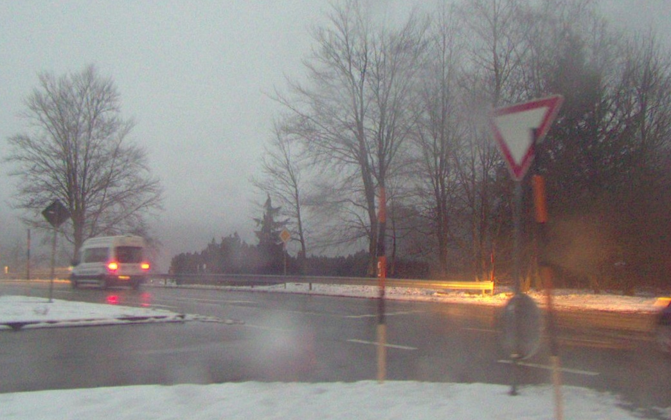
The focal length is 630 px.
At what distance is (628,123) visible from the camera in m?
28.0

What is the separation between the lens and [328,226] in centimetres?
3790

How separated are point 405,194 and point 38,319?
21.3m

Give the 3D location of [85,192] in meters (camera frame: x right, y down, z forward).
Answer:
(-19.52, -1.33, 47.67)

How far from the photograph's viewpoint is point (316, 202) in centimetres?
3306

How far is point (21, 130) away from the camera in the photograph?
147ft

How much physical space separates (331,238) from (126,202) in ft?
58.7

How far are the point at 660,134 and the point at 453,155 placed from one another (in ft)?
78.7

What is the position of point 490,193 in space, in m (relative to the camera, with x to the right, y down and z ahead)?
(1.51, -0.15, 6.55)

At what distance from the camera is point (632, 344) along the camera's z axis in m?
11.1

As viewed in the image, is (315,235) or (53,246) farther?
(315,235)

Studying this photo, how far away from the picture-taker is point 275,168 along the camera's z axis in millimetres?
36997

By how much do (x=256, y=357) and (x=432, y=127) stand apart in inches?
156

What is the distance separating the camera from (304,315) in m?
14.9

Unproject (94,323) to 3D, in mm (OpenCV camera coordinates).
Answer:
(-5001, 2249, 12513)

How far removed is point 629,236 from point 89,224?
3606 cm

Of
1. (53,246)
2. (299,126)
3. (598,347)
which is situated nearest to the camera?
(598,347)

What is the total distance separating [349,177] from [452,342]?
24.8 m

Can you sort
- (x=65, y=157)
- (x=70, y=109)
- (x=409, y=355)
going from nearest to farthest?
(x=409, y=355) < (x=70, y=109) < (x=65, y=157)

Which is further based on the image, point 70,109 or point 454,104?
point 70,109

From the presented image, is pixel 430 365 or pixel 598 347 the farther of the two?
pixel 598 347

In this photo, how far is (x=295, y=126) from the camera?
33.4 meters

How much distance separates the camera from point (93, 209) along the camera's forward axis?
42687mm
